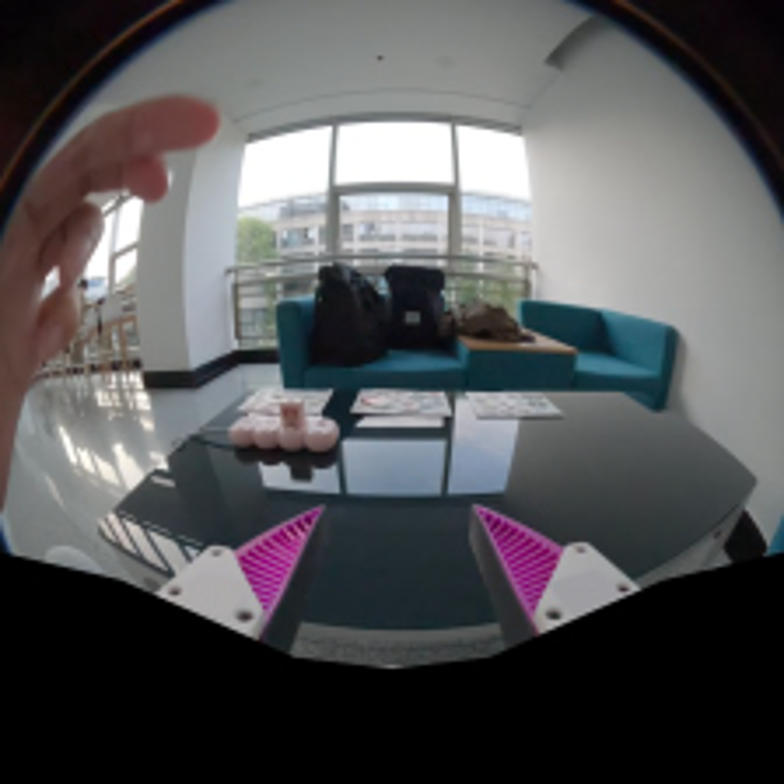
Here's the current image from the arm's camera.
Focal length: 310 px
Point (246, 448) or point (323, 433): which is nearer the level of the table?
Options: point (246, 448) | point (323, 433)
point (246, 448)
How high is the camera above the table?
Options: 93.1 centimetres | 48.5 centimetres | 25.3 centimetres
25.3 centimetres
